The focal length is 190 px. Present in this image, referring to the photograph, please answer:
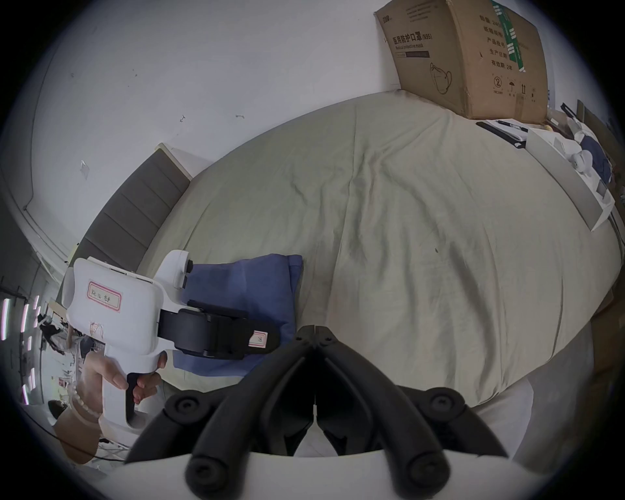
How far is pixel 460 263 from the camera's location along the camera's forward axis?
0.176 metres

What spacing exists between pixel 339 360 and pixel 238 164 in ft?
2.762

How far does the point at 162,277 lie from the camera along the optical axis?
0.140 meters

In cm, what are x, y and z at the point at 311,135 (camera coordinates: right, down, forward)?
(-0.2, -39.6, 56.3)

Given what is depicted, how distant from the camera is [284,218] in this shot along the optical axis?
0.346m

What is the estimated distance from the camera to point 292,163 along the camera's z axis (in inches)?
18.73

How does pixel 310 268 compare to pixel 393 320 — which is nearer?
pixel 393 320

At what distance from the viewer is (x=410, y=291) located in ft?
0.612

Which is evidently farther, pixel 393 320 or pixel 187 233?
pixel 187 233

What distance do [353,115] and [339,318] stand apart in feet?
2.266

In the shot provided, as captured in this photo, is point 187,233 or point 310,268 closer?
point 310,268

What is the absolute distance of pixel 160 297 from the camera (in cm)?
12.2

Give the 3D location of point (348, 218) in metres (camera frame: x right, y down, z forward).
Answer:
(0.055, -0.049, 0.281)

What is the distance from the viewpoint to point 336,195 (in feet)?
1.063

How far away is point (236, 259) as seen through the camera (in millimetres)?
338

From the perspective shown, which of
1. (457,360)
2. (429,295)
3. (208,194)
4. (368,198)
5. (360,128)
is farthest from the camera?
(208,194)

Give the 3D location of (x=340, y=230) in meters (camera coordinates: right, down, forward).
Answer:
(0.043, -0.030, 0.274)

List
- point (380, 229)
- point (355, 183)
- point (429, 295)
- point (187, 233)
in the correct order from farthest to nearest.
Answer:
point (187, 233) → point (355, 183) → point (380, 229) → point (429, 295)

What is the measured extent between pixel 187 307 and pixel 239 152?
960 mm

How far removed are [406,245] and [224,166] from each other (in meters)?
0.910

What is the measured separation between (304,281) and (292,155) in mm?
430

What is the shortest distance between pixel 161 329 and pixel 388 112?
76.6cm

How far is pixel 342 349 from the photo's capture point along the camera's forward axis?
7.7cm
